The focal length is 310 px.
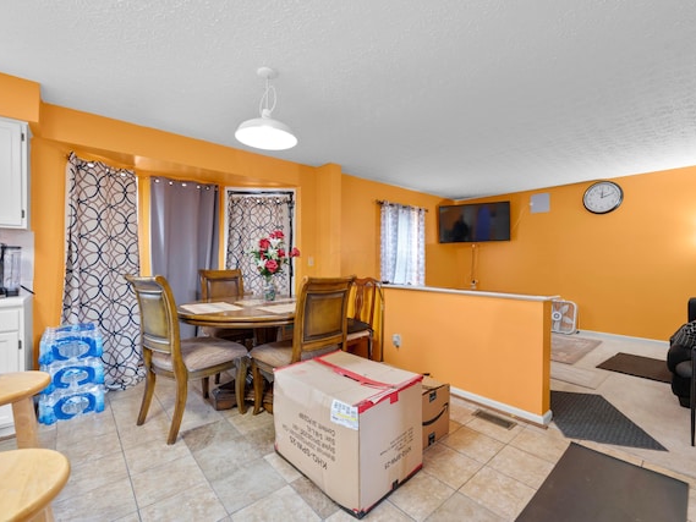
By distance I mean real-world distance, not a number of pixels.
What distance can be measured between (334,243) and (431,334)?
1.66 meters

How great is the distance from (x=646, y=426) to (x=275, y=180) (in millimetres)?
3929

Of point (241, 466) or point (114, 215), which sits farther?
point (114, 215)

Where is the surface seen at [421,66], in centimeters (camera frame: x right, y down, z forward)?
(47, -122, 192)

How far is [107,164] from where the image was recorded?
9.80ft

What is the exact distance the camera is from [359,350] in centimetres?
316

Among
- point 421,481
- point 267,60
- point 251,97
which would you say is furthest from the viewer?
point 251,97

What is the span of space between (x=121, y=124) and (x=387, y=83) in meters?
2.31

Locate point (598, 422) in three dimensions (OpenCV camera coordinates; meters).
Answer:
(1.80, 1.15, 2.12)

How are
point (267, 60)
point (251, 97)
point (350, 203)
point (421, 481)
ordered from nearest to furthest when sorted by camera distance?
point (421, 481), point (267, 60), point (251, 97), point (350, 203)

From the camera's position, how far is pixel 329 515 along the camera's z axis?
1.39 meters

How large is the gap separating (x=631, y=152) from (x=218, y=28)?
412 cm

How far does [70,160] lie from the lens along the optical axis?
8.62ft

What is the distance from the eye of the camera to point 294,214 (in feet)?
12.8

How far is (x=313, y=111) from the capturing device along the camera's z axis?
100 inches

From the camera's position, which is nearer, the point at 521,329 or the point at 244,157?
the point at 521,329

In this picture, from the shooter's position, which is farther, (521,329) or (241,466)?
(521,329)

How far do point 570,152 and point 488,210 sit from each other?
6.63ft

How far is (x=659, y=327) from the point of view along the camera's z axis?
3.90 metres

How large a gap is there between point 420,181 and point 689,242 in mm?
3501

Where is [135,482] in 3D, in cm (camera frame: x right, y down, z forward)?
(-108, 113, 162)

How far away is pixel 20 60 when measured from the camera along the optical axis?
200 cm

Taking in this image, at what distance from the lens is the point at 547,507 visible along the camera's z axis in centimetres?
140
